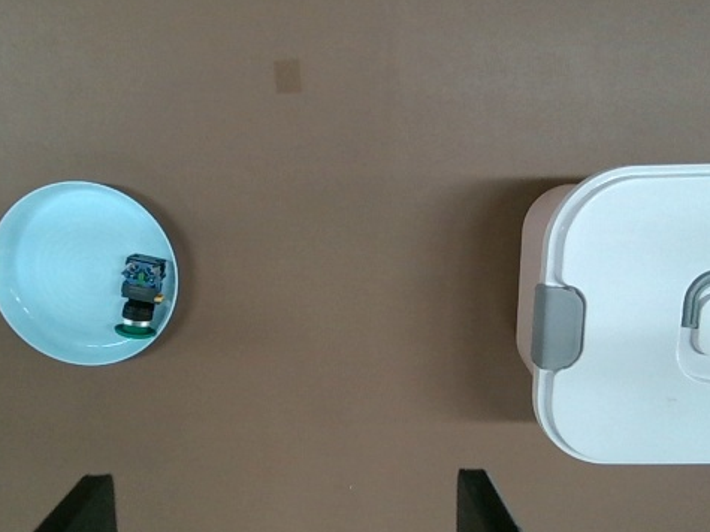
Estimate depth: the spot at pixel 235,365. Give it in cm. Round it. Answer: 60 cm
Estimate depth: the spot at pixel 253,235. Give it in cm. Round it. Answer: 57 cm
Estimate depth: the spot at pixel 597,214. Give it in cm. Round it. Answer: 42 cm
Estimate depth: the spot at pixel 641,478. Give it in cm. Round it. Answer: 65 cm
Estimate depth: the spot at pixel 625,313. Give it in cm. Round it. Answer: 44 cm
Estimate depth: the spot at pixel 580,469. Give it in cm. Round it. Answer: 64 cm
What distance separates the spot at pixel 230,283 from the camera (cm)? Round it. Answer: 58 cm
